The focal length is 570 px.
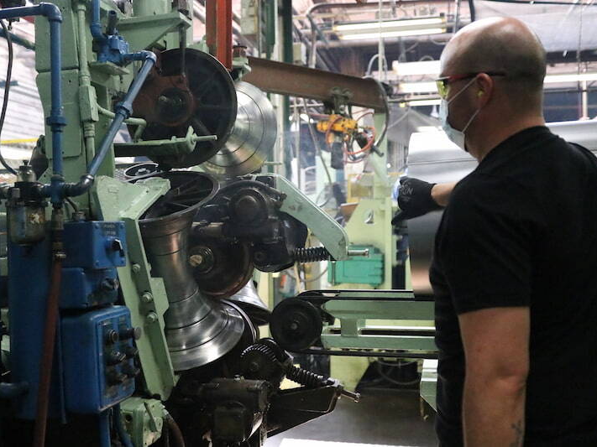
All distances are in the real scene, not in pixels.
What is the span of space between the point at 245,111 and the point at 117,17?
942mm

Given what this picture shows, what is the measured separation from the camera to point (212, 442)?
249 centimetres

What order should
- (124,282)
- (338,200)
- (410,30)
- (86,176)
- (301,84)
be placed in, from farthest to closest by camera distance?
(338,200), (410,30), (301,84), (124,282), (86,176)

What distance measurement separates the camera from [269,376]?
2.61 meters

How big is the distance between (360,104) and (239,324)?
2.29 meters

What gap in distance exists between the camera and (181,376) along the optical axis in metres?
2.47

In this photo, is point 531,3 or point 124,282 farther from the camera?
point 531,3

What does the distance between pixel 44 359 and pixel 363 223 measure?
4.25 m

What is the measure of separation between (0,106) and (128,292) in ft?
21.6

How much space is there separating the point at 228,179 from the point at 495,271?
2002mm

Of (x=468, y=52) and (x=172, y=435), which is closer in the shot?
(x=468, y=52)

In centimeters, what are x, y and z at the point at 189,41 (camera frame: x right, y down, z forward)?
(-53, -88, 277)

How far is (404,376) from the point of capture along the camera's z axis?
5.98m

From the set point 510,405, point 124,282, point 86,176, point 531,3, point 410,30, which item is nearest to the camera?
point 510,405

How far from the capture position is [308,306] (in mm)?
2553

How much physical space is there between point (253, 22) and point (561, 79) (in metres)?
4.48

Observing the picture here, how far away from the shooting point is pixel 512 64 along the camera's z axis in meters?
1.15

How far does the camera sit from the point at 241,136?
2.97m

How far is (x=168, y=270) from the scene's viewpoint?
2394 mm

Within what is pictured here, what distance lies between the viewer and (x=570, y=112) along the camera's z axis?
11.8 meters

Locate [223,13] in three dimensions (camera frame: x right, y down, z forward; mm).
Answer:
(-354, -994, 2716)

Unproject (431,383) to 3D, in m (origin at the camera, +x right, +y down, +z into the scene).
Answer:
(0.50, 0.61, 2.17)
